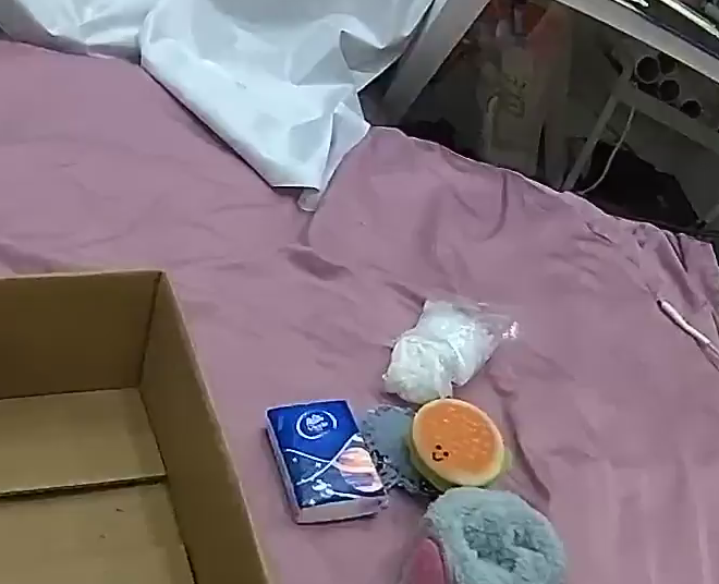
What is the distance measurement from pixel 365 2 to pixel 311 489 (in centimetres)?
66.2

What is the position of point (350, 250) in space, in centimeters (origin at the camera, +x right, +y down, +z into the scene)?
(-0.7, -3.5, 68.0)

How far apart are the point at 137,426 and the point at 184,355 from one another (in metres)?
0.087

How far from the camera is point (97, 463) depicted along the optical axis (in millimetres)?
436

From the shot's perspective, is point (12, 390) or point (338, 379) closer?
point (12, 390)

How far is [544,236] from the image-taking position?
81.5 cm

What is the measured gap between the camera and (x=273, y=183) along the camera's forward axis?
716 mm

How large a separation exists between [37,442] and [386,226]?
1.276ft

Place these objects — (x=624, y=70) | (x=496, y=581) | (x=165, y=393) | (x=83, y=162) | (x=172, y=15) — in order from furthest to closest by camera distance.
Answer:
(x=624, y=70) > (x=172, y=15) > (x=83, y=162) > (x=165, y=393) > (x=496, y=581)

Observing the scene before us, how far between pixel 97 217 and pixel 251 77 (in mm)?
333

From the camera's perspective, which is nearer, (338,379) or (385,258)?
(338,379)

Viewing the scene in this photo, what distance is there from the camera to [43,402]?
0.456 m

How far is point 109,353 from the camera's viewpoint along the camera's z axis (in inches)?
18.11

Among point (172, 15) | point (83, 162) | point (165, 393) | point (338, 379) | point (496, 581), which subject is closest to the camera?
point (496, 581)

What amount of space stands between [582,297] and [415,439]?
0.349 m

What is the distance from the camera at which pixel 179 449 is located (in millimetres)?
421

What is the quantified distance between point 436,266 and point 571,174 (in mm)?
655

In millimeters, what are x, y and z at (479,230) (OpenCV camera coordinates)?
(116, -60, 770)

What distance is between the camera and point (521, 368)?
631 millimetres

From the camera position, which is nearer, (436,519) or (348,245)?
(436,519)

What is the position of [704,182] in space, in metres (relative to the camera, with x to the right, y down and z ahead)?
(0.642, -0.217, 1.399)

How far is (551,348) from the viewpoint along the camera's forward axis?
679 mm

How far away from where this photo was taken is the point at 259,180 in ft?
2.361
